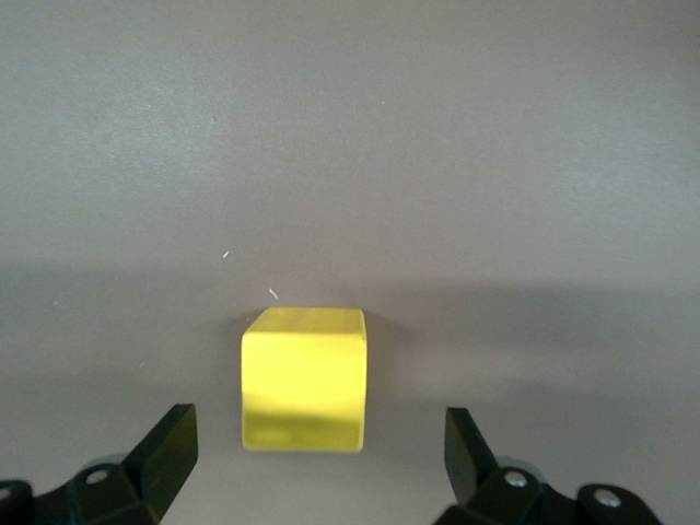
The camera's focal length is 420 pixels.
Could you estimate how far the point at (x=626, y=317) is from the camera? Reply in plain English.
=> Relative to the camera, the point at (x=626, y=317) sits at a depth of 215 millimeters.
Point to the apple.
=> This photo doesn't show any apple.
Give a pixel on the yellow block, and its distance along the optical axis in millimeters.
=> (x=303, y=377), 165 millimeters
